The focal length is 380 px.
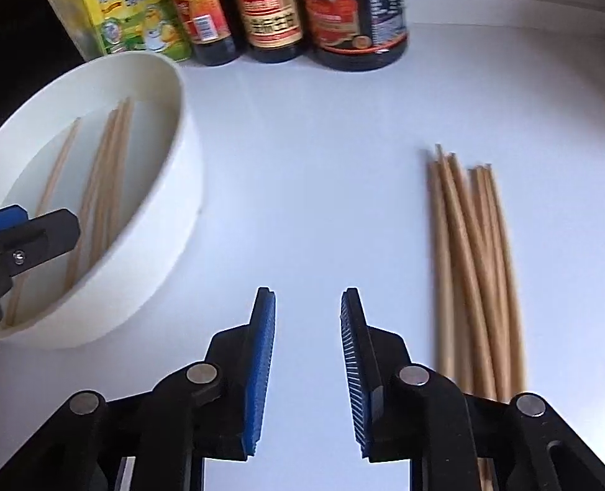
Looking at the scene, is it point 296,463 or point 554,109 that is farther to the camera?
point 554,109

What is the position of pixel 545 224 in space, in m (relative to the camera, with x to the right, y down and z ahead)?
(0.178, -0.012, 0.239)

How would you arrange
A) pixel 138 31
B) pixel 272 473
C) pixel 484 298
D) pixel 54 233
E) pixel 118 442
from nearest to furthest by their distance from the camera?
pixel 118 442, pixel 54 233, pixel 272 473, pixel 484 298, pixel 138 31

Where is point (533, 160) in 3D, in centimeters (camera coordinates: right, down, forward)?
(19.0, -6.6, 26.6)

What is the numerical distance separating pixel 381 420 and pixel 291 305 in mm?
178

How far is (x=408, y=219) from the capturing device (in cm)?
26.3

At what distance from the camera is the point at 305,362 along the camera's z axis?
0.756ft

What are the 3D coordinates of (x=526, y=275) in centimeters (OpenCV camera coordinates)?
(15.1, 2.3, 22.6)

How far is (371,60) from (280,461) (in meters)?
0.342

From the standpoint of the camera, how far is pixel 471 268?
0.746 feet

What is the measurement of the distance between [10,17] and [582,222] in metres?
0.636

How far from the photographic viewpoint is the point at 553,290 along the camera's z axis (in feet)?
0.712

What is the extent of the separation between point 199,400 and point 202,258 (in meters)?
0.214

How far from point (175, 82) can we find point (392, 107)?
191 mm

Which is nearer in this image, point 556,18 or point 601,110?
point 601,110

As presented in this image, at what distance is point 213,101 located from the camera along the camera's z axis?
1.206 ft

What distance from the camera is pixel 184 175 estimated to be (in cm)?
24.2

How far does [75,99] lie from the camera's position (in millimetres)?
347

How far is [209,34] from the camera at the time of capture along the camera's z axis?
1.162ft

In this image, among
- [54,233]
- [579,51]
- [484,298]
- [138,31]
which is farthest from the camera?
[138,31]

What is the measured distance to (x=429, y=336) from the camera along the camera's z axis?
223 mm

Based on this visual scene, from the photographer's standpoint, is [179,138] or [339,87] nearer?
[179,138]

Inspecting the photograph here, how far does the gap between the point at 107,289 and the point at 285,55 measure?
0.297 m
